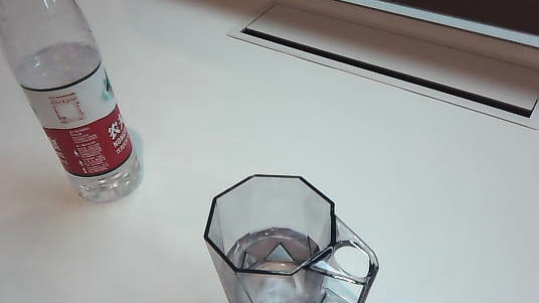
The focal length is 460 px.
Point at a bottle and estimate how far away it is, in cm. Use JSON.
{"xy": [66, 87], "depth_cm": 33.3}
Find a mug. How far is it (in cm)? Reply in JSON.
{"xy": [277, 258], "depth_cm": 34.3}
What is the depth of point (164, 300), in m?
0.356
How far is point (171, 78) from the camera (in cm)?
56.2
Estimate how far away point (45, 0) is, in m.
0.304
